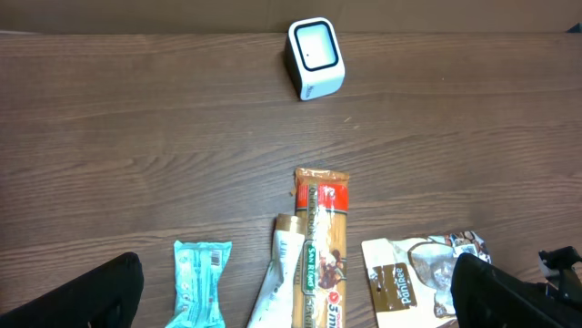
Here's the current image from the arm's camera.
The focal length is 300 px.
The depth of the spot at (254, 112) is 55.6 centimeters.
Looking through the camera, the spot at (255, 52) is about 59.7 centimeters away.
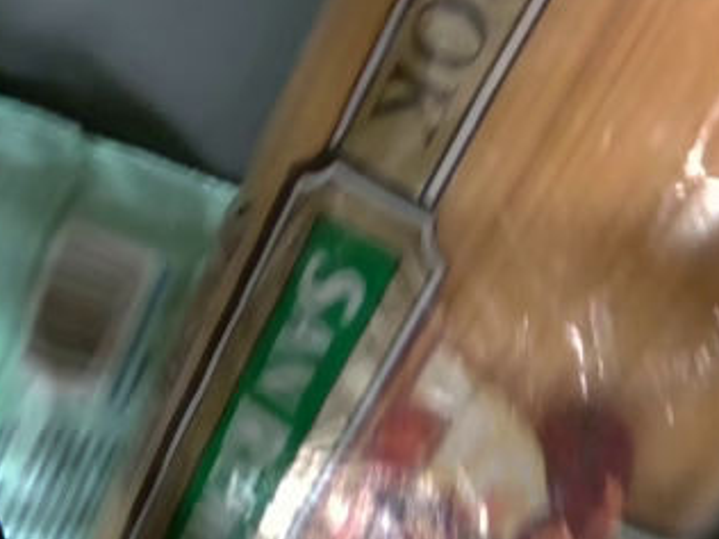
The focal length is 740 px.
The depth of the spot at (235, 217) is 11.6 centimeters.
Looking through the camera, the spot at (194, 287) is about 12.9 centimeters away.
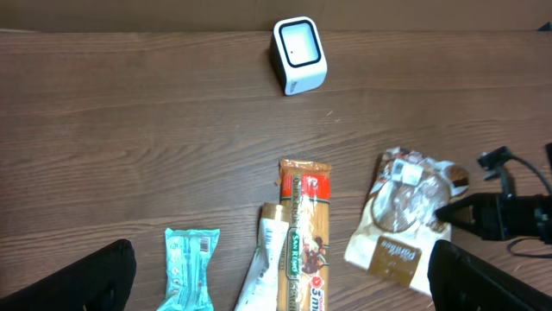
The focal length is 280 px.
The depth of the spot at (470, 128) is 64.0 centimeters.
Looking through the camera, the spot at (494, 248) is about 55.4 centimeters away.
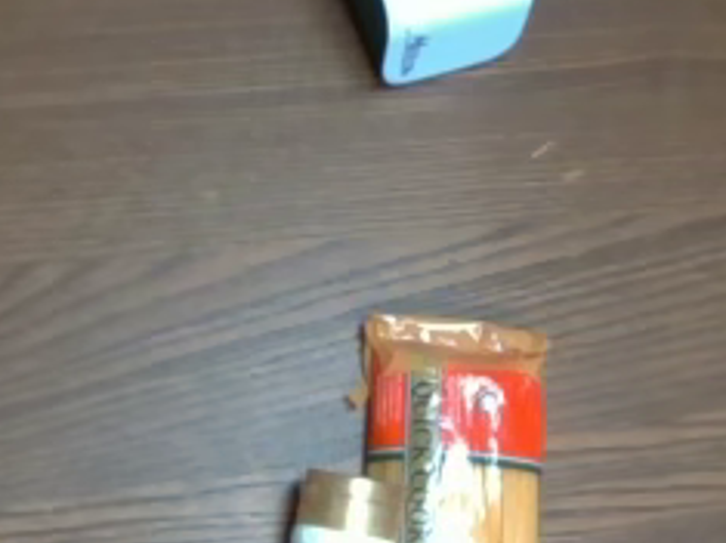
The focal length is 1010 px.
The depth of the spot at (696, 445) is 54.4 centimeters.
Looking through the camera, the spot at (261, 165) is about 55.4 centimeters away.
